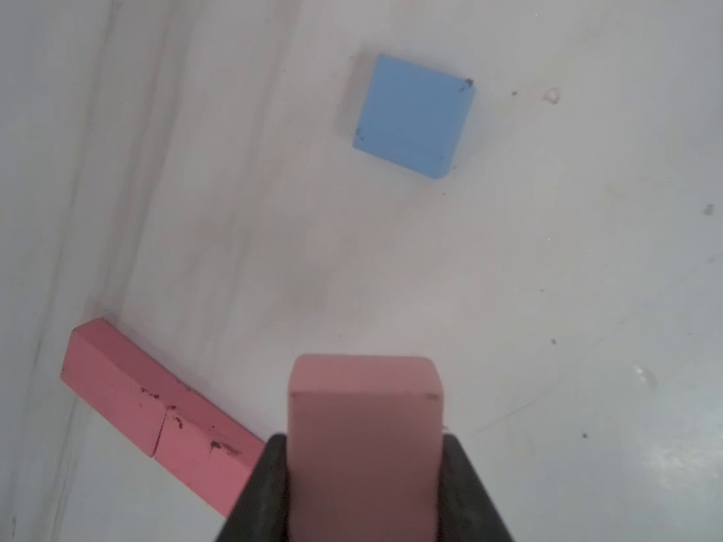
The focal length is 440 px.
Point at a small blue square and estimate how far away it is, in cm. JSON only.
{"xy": [413, 116], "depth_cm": 13.5}
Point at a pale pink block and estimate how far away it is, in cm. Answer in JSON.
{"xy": [364, 483], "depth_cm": 7.8}
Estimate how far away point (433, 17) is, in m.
0.143
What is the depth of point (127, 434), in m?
0.197
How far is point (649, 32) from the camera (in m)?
0.123
